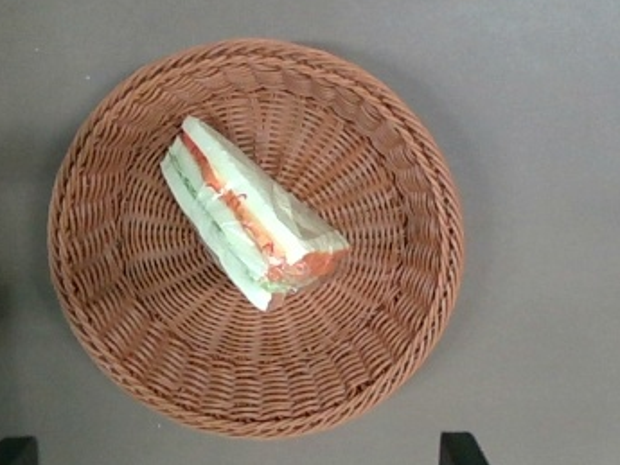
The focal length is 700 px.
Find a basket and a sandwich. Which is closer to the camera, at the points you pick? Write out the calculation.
Basket: at (135, 318), depth ≈ 53.1 cm
Sandwich: at (247, 210), depth ≈ 43.3 cm
Comparison: 43.3 < 53.1
Answer: sandwich
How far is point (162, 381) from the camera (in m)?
0.52
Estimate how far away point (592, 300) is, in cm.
55.5
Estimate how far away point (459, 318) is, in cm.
55.6
